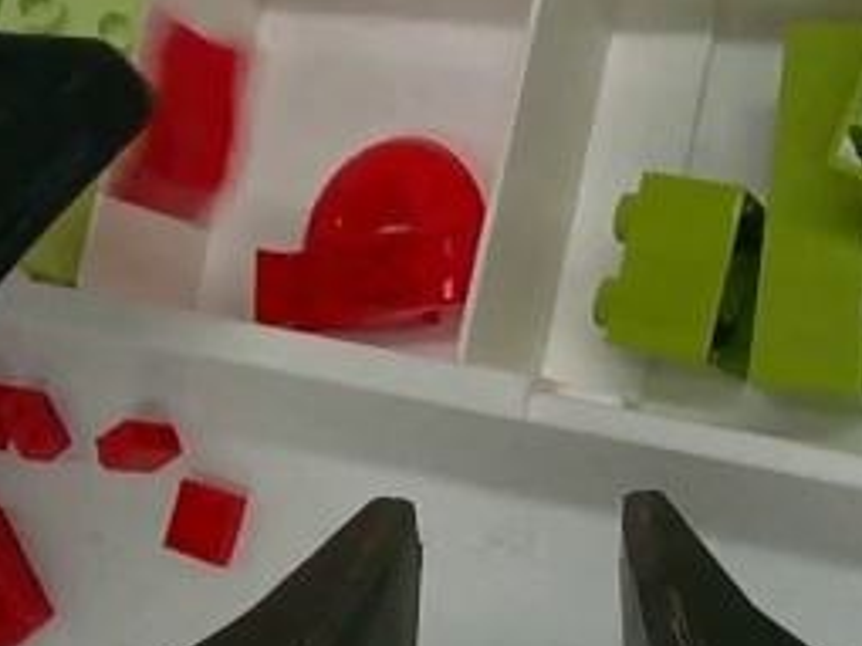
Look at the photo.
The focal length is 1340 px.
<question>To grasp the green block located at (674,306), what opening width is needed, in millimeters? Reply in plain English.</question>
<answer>To fit around the green block located at (674,306), the fingers should spread 23 mm.</answer>
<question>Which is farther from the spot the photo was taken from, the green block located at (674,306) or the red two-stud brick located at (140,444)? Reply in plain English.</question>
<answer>Comparing how far the green block located at (674,306) and the red two-stud brick located at (140,444) are from the camera, the farther is the red two-stud brick.</answer>
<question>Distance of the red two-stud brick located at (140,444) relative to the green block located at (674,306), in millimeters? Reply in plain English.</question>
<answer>The segment joining the green block located at (674,306) and the red two-stud brick located at (140,444) has a length of 129 mm.</answer>
